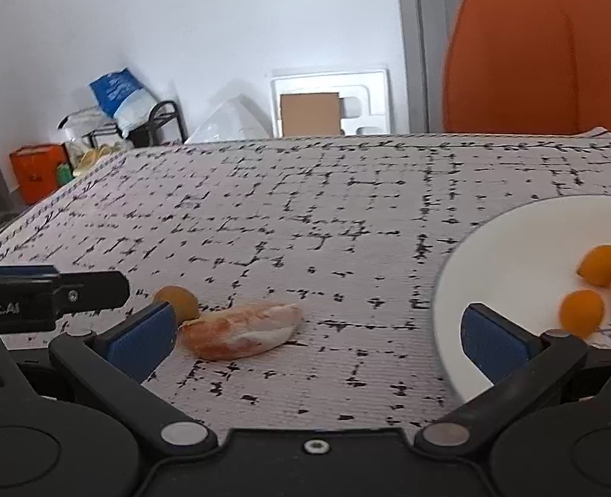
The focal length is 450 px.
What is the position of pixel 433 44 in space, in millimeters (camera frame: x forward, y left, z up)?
(1433, -461, 723)

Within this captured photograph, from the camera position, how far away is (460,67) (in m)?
0.565

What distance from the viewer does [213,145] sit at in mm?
530

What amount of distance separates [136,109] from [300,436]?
1.942 meters

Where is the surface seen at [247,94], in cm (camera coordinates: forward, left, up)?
(176.4, 24.5, 63.5)

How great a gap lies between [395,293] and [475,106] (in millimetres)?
430

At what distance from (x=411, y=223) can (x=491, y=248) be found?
3.44 inches

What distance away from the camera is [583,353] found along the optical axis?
7.5 centimetres

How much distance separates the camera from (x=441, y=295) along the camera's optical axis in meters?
0.198

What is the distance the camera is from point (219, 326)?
0.232 metres

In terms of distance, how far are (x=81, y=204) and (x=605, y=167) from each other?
52.0 centimetres

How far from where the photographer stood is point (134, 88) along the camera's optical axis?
1.815 meters

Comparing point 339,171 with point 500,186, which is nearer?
point 500,186

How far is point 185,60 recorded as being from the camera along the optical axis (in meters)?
1.757

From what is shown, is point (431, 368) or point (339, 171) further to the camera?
point (339, 171)

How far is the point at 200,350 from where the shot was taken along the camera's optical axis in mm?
232

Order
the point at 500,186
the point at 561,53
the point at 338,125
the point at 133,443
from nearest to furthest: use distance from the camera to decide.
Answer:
1. the point at 133,443
2. the point at 500,186
3. the point at 561,53
4. the point at 338,125

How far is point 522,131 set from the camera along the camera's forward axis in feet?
1.956

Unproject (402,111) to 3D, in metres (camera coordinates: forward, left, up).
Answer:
(1.620, -0.372, 0.518)

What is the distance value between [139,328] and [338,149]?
1.233 feet

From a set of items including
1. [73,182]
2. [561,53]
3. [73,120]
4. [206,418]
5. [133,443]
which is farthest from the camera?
[73,120]

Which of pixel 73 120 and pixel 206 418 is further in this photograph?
pixel 73 120

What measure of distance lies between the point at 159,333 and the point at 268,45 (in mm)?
1713
